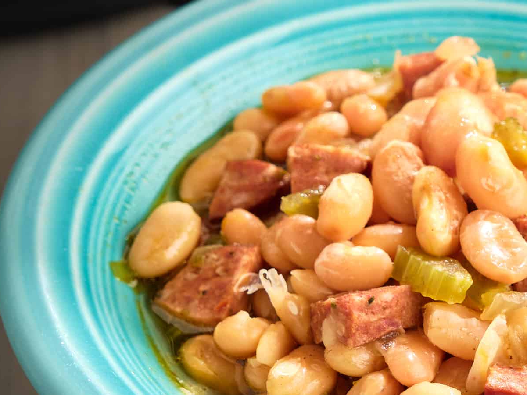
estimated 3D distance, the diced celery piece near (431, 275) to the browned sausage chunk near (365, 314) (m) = 0.014
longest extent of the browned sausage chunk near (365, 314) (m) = 0.020
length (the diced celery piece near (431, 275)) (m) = 0.014
